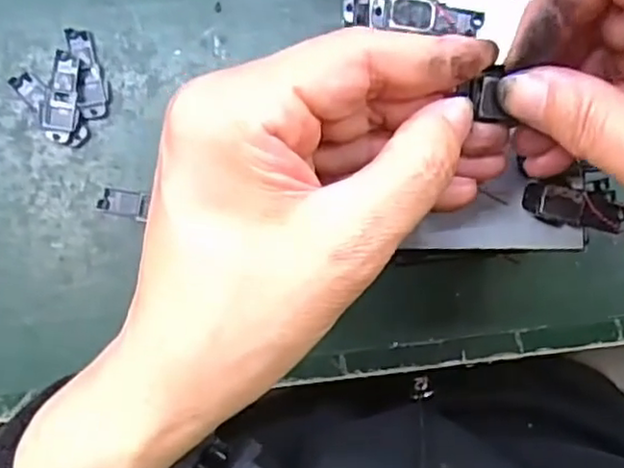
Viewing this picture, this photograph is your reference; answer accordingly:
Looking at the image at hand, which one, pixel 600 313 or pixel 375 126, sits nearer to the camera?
pixel 375 126

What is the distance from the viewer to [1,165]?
1.070ft

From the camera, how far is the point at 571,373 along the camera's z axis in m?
0.42

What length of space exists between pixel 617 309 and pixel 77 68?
276 mm

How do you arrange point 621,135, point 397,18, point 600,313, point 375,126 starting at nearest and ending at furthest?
point 621,135 < point 375,126 < point 397,18 < point 600,313

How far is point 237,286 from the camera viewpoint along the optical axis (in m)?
0.17

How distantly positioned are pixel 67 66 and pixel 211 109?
18.0 cm

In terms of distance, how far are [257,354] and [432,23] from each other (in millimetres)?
139

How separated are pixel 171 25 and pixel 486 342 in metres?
0.21

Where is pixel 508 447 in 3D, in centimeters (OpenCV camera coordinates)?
(8.4, 9.0, 27.4)

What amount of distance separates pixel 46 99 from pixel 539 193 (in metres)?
0.22

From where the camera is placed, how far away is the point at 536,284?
0.31 m

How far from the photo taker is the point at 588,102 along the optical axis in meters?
0.18

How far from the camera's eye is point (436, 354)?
0.32m

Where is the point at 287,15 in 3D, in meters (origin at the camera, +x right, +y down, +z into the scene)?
(-0.010, -0.102, 0.325)

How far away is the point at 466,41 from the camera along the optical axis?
0.19 metres

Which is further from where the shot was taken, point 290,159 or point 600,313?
point 600,313

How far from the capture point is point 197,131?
17.0 cm

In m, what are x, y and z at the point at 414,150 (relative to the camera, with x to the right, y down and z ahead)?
(0.029, -0.023, 0.182)

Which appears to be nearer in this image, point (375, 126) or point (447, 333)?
point (375, 126)

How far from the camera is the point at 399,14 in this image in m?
0.24

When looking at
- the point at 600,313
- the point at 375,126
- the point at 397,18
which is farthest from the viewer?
the point at 600,313

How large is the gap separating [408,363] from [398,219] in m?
0.15
